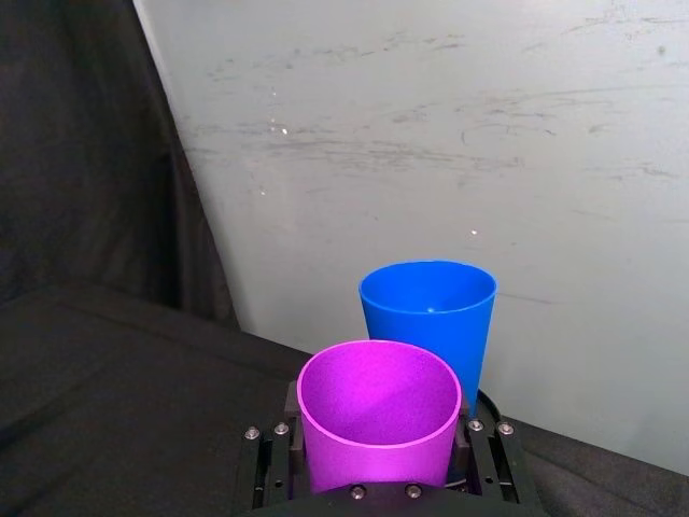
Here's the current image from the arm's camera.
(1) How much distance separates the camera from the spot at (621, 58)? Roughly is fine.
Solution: Around 412 mm
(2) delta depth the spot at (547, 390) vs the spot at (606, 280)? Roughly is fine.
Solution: Around 116 mm
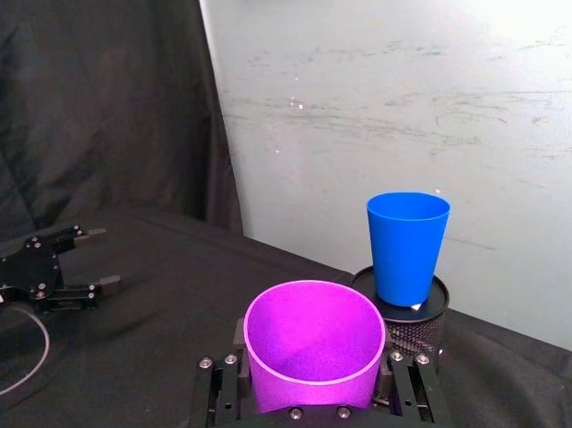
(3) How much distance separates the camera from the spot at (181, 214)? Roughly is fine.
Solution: Around 954 mm
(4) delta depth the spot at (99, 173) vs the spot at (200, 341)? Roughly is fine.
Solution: Around 390 mm
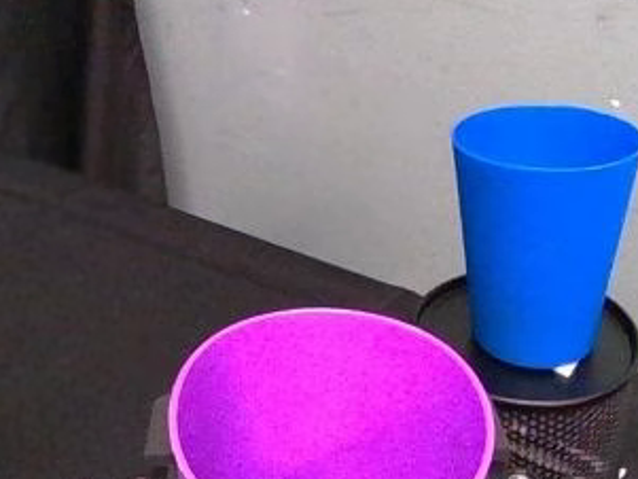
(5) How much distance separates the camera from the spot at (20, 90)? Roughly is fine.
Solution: Around 897 mm
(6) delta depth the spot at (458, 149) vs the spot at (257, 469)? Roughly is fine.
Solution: Around 108 mm
